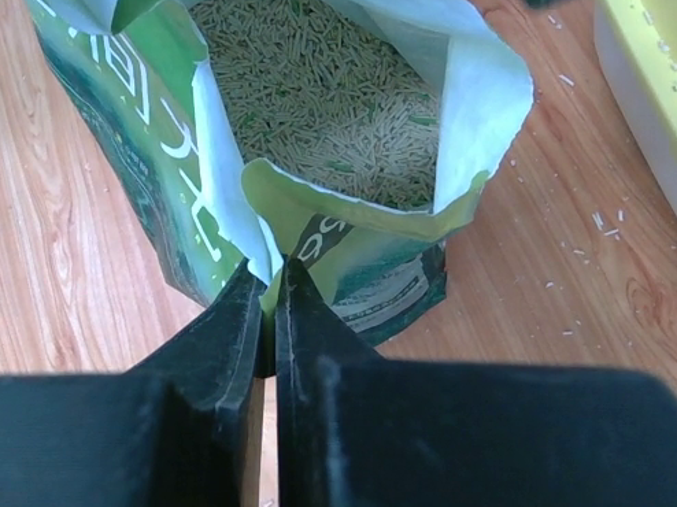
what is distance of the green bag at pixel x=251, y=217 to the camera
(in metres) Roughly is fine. 0.11 metres
